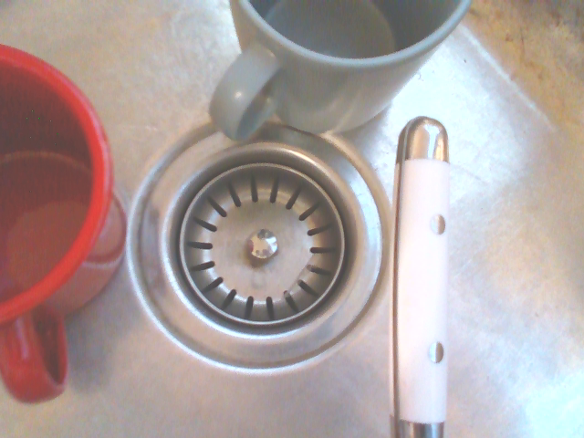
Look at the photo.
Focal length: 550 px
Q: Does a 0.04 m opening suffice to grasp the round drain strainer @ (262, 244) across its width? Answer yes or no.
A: no
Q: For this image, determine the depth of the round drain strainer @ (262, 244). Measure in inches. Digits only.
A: 10.8
